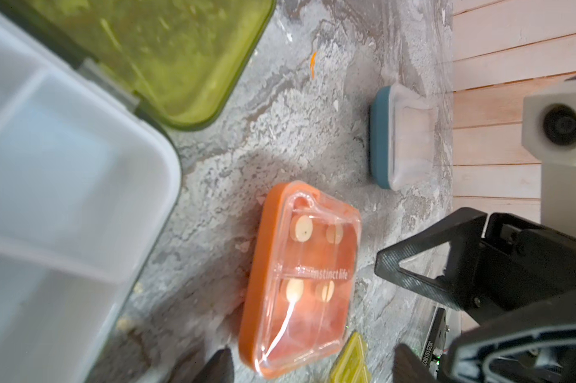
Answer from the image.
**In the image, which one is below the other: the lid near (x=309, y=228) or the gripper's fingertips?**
The gripper's fingertips appear below the lid near (x=309, y=228) in the image.

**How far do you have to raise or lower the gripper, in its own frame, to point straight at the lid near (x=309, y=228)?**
It's 1.1 inches up in the gripper's frame.

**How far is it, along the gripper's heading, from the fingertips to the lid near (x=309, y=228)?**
About 1.4 inches, forward only.

